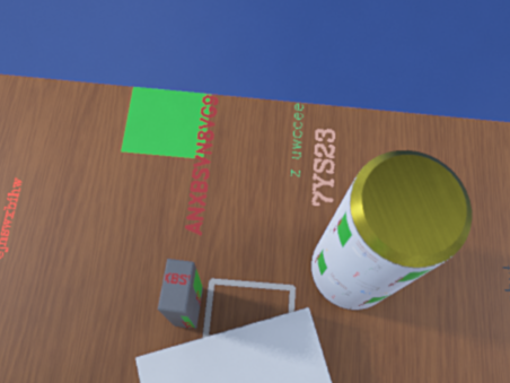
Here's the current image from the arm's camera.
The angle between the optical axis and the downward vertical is 20°.
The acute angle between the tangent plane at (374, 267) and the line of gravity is 0°.
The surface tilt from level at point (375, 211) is 0°.
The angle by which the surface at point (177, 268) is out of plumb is 90°.
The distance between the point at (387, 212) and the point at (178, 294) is 110 mm.
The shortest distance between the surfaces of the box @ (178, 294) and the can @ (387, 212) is 70 mm.
